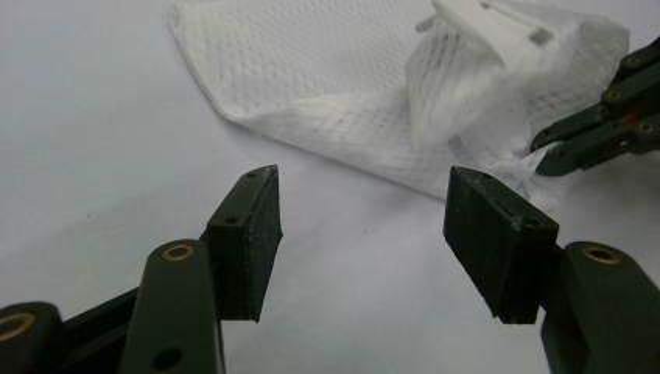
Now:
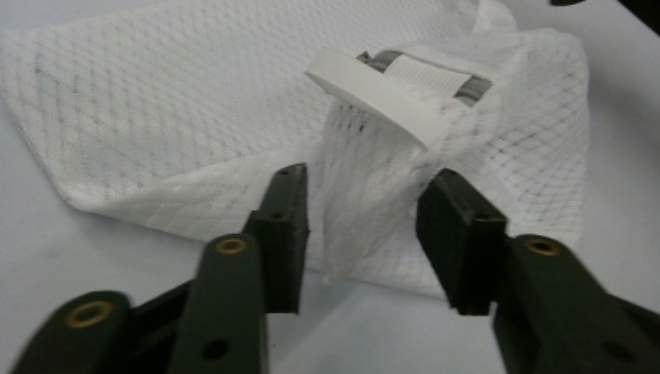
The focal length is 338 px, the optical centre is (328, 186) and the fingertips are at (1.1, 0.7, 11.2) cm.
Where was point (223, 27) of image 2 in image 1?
[319, 9]
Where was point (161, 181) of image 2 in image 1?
[281, 110]
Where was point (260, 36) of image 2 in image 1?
[345, 18]
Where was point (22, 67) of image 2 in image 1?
[196, 27]
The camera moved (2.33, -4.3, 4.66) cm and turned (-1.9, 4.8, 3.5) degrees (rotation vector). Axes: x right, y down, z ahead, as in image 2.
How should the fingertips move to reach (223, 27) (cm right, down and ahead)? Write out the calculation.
In image 1: (319, 9)
Lens distortion: small
Corrected for the turn = (319, 9) rotated by (1.9, -4.8, -3.5) degrees = (279, -5)
Shift in x = 279 − 223 = 56 px
Pixels from centre = 279 − 328 = -49 px
Depth = (focal length × move right − pixels from centre × move ahead) / shift = (338 × 2.33 − (-49) × 4.66) / 56 = (787.54 − (-228.34)) / 56 = 1015.88 / 56 = 18.1 cm
Right of the camera = (x − centre x) × depth / focal length = (223 − 328) × 18.1 / 338 = -5.6 cm
Down from the camera = (y − centre y) × depth / focal length = (27 − 186) × 18.1 / 338 = -8.5 cm
From the fingertips = (right, down, depth) − fingertips = (-5.6, -8.5, 18.1) − (1.1, 0.7, 11.2) = (-6.7, -9.2, 6.9) cm
Would the fingertips close on that exact spot? no
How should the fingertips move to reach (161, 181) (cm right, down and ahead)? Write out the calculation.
In image 1: (281, 110)
Lens distortion: small
Corrected for the turn = (281, 110) rotated by (1.9, -4.8, -3.5) degrees = (246, 101)
Shift in x = 246 − 161 = 85 px
Pixels from centre = 246 − 328 = -82 px
Depth = (focal length × move right − pixels from centre × move ahead) / shift = (338 × 2.33 − (-82) × 4.66) / 85 = (787.54 − (-382.12)) / 85 = 1169.66 / 85 = 13.8 cm
Right of the camera = (x − centre x) × depth / focal length = (161 − 328) × 13.8 / 338 = -6.8 cm
Down from the camera = (y − centre y) × depth / focal length = (181 − 186) × 13.8 / 338 = -0.2 cm
From the fingertips = (right, down, depth) − fingertips = (-6.8, -0.2, 13.8) − (1.1, 0.7, 11.2) = (-7.9, -0.9, 2.6) cm
Would the fingertips close on that exact spot? no
